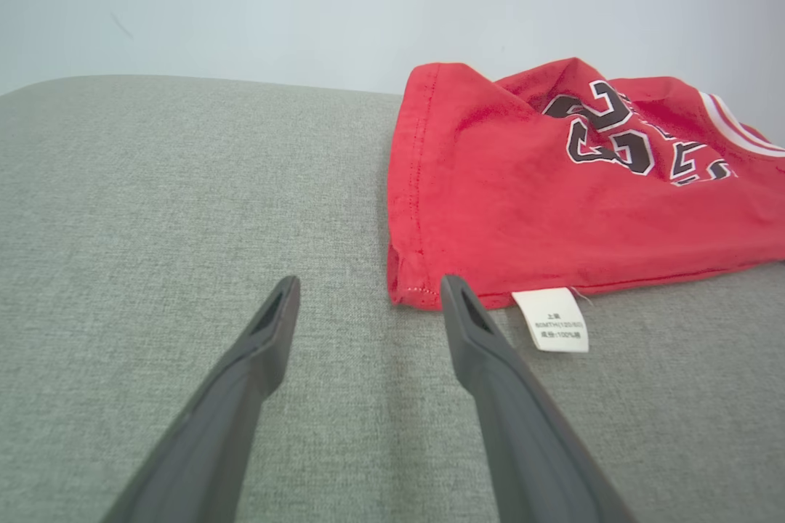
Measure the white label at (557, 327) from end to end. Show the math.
Real size ~ 2.9 cm
Endpoints: (540, 289), (569, 352)
Size in pixels = sqrt((569 - 540)**2 + (352 - 289)**2) = 69 px
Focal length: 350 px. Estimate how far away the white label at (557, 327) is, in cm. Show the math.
Distance = focal length * real size / size in pixels = 350 * 2.9 / 69 = 14.7 cm
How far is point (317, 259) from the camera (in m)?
0.166
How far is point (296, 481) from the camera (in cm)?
11.2
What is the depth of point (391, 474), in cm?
11.6
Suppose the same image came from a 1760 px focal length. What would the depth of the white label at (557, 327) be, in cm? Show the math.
Distance = focal length * real size / size in pixels = 1760 * 2.9 / 69 = 74.0 cm
